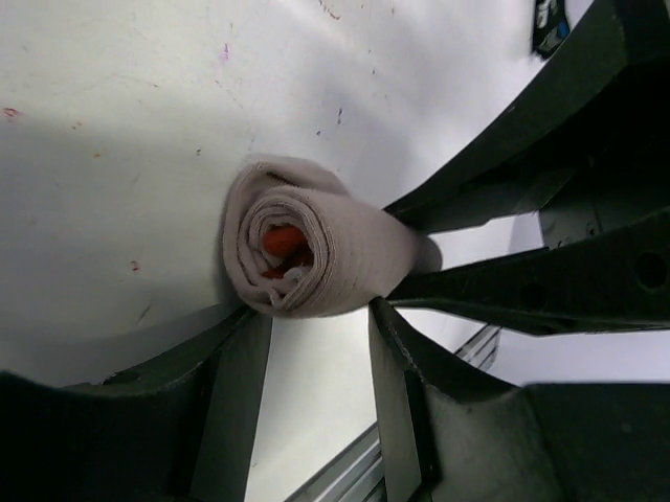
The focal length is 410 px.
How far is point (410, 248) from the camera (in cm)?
14.6
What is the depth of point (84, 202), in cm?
9.3
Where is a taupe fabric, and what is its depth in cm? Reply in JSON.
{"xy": [366, 251], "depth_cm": 12.2}
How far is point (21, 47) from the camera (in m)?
0.078
